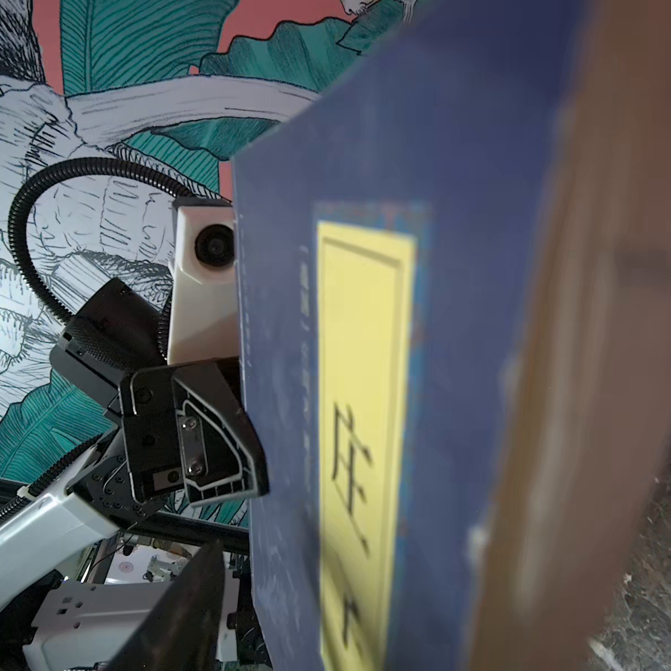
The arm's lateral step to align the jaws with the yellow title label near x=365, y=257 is 0.7 centimetres to the right.
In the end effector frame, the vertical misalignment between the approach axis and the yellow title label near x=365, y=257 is 7.5 centimetres up.
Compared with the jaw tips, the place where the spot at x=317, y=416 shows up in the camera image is higher.
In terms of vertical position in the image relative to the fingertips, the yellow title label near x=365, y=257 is further up.
